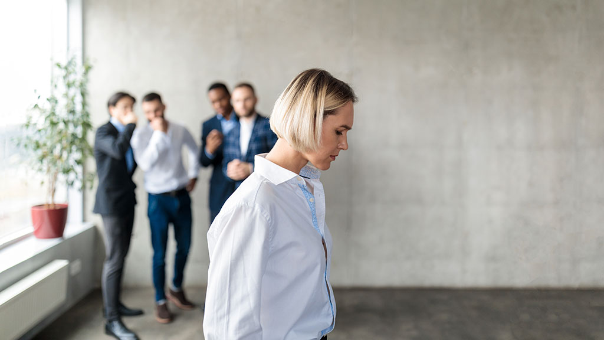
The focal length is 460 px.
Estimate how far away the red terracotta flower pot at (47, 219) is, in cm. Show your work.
Opposite edges: (31, 217), (67, 217)
Actual size ≈ 26.8 cm
Size in the image = 67 - 31 = 36 px
Distance from the camera = focal length · actual size / size in the image = 460 · 26.8 / 36 = 342.4 cm
